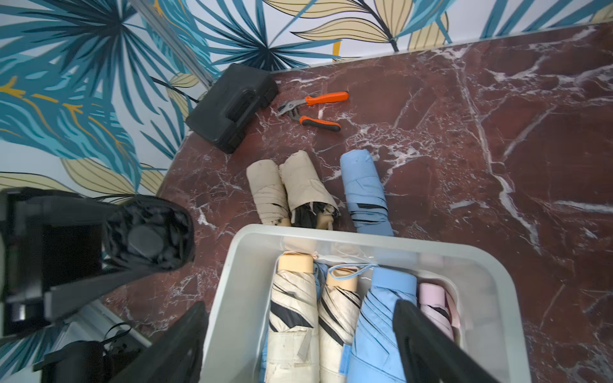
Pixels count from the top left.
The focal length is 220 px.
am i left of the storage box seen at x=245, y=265 No
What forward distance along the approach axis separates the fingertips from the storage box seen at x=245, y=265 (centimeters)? About 16.0 centimeters
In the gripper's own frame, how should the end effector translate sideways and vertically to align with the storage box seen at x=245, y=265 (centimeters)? 7.9 centimeters left, 13.5 centimeters down
